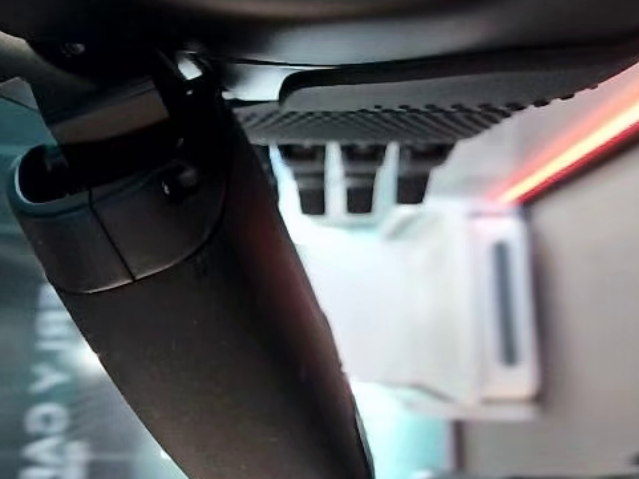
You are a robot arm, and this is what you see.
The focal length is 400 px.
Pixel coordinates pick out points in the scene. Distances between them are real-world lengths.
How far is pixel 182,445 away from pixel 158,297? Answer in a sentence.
The distance is about 3.6 cm.

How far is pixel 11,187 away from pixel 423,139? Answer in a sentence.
The distance is about 7.6 cm.

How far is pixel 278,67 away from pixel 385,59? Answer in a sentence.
The distance is about 1.6 cm.

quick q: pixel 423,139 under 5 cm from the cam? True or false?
False

